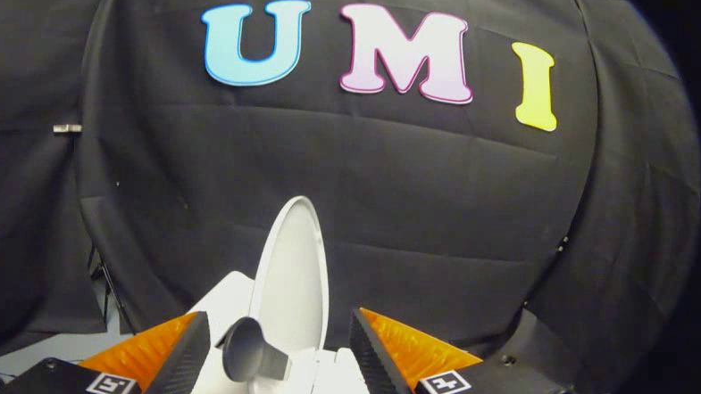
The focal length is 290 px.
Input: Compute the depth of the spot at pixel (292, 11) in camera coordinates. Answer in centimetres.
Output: ~64.4 centimetres
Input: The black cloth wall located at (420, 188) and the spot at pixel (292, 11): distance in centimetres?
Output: ~65.6 centimetres
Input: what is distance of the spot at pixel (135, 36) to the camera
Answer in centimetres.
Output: ~61.3 centimetres
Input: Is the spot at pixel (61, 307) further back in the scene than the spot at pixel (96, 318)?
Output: no
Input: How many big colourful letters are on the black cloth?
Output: There are three letters on the black cloth.
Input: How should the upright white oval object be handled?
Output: Grip it gently by its thin edge and lift it slowly, so it doesn't knock into the things next to it.
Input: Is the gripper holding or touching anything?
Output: Its two orange fingers are on either side of some white items, but it's not clear from this view whether they are touching them.
